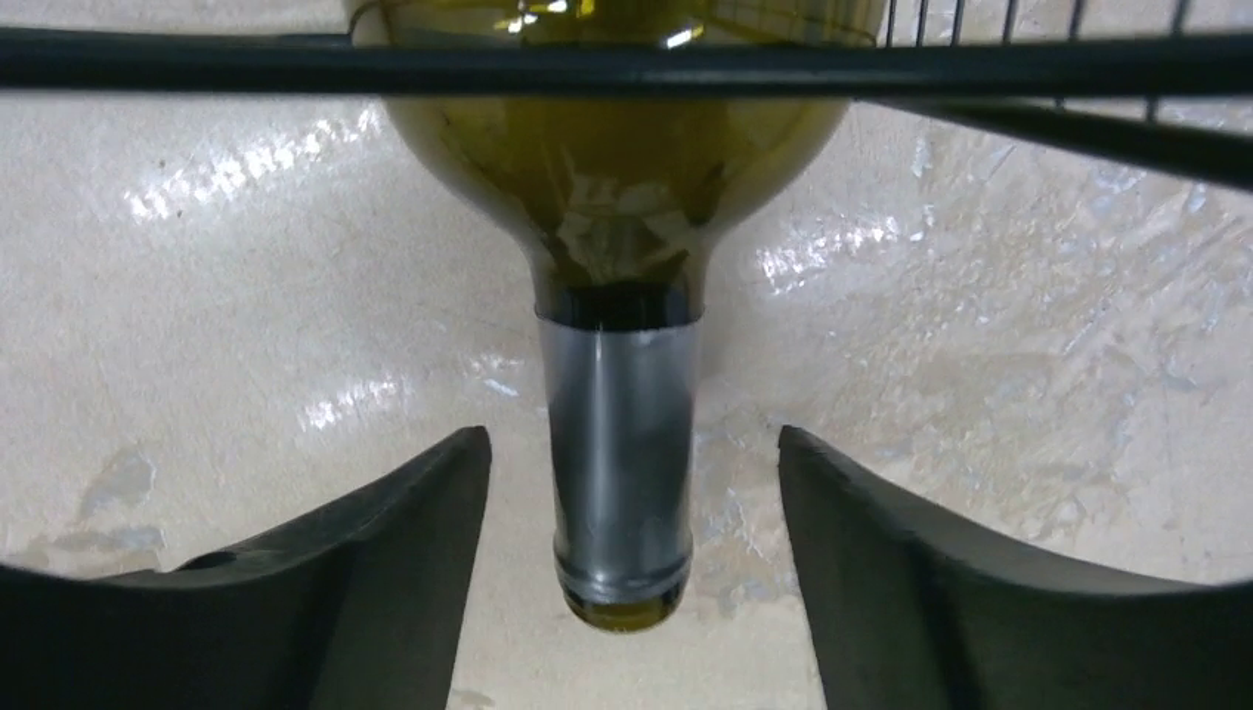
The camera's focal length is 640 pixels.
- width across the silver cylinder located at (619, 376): 2.5 cm
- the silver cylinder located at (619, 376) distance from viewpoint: 10.3 cm
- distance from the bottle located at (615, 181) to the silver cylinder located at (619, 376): 3.2 cm
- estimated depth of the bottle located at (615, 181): 8.4 cm
